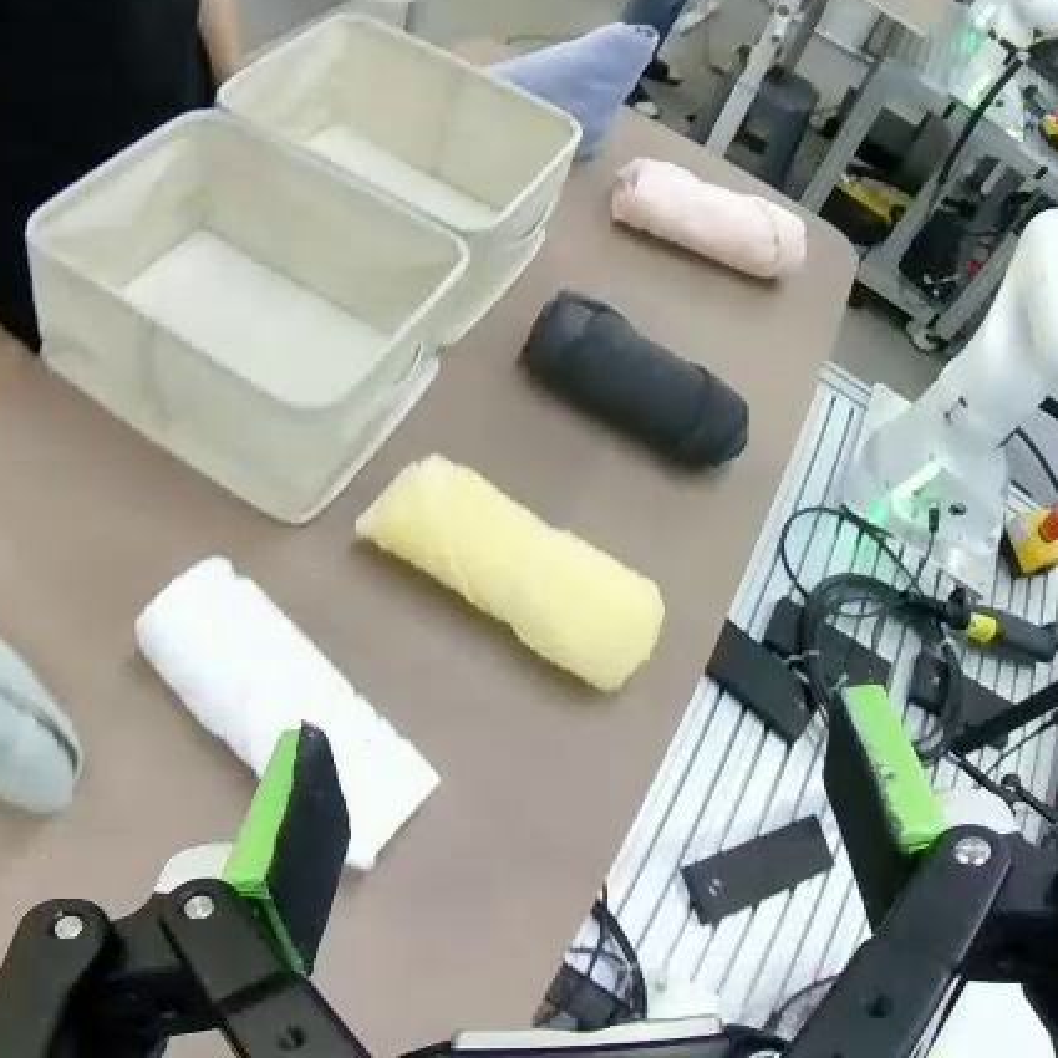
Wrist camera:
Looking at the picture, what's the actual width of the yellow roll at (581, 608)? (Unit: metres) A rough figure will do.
About 0.08m, judging by the image.
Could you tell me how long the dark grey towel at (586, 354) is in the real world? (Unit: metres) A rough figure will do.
About 0.21m, I think.
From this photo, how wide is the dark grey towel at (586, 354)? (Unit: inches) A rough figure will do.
Somewhere near 3in.
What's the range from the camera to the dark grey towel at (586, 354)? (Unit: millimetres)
Estimated at 756mm.
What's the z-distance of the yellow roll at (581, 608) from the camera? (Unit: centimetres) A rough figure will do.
The yellow roll at (581, 608) sits about 61cm away.
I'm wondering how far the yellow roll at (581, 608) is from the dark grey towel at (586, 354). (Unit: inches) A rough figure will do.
Best guess: 9in.
